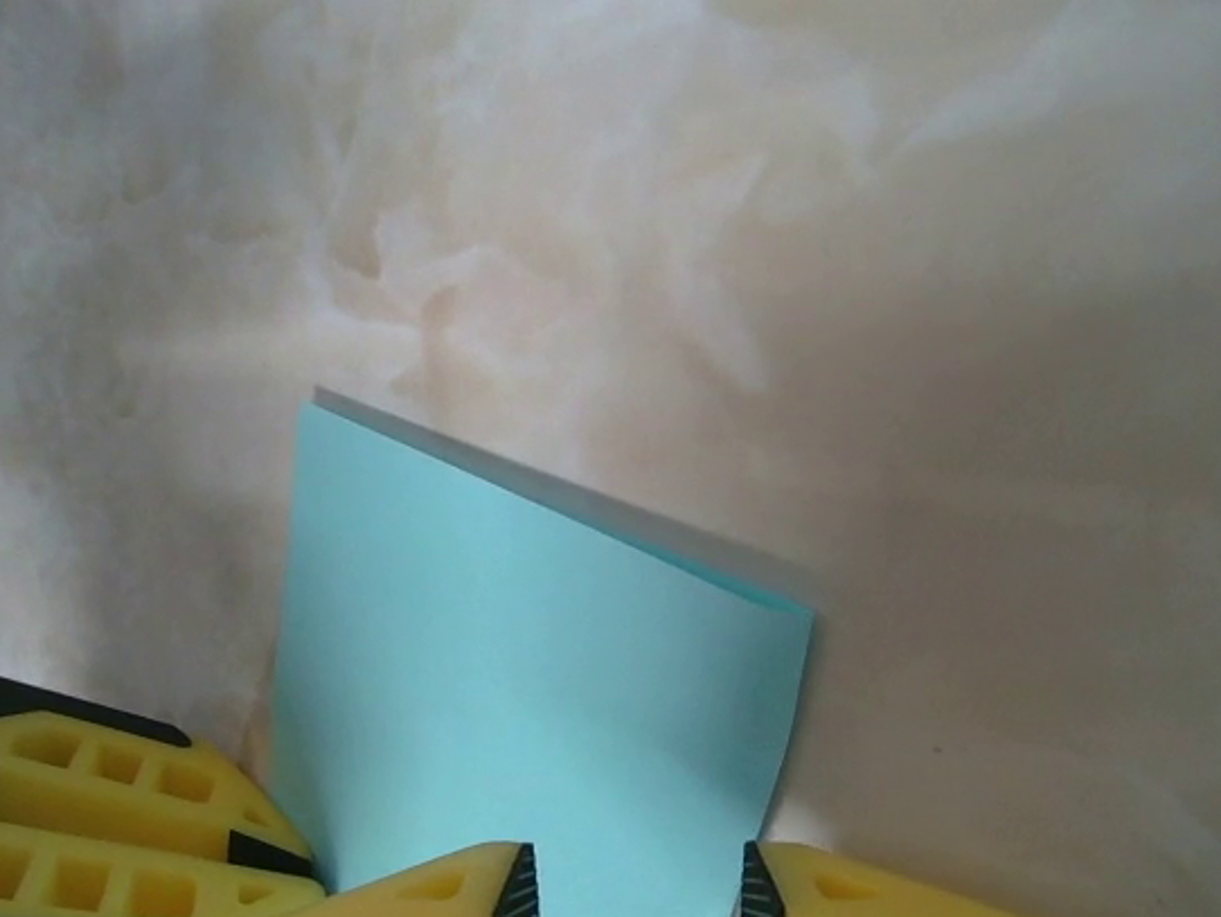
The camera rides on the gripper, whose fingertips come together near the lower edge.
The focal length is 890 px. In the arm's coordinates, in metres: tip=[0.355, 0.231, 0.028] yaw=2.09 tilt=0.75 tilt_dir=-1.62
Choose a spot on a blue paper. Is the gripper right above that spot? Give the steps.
Blue paper: at (503, 674)
Going straight down, the gripper lands at: (731, 833)
Offset right in the picture ≈ -0.038 m
Offset up in the picture ≈ 0.015 m
Picture right, in the arm's axes = (cos(yaw), sin(yaw)) = (cos(2.09), sin(2.09)) = (-0.496, 0.868)
Picture up, in the arm's axes = (-sin(yaw), cos(yaw)) = (-0.868, -0.496)
Move = offset right × picture right + offset up × picture up = -0.038 × (-0.496, 0.868) + 0.015 × (-0.868, -0.496) = (0.006, -0.040) m
Goal = tip + move = (0.355, 0.231) + (0.006, -0.040) = (0.361, 0.191) m
Length of the move = √(0.006² + (-0.040)²) = 0.040 m
Lined up (within 0.02 m)? 0.040 ≥ 0.02, so no
